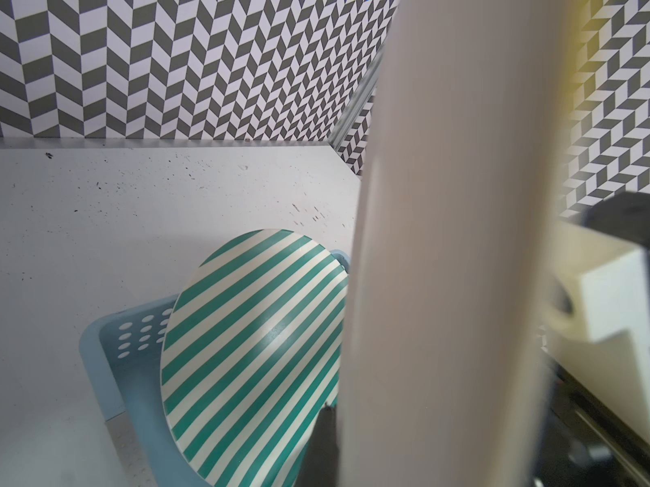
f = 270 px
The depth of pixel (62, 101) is 34.2 cm.
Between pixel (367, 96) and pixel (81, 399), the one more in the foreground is pixel (81, 399).
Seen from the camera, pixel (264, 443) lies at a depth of 25.2 cm.
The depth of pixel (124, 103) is 39.1 cm.
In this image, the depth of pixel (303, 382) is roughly 29.1 cm.
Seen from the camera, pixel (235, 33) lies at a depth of 42.8 cm.
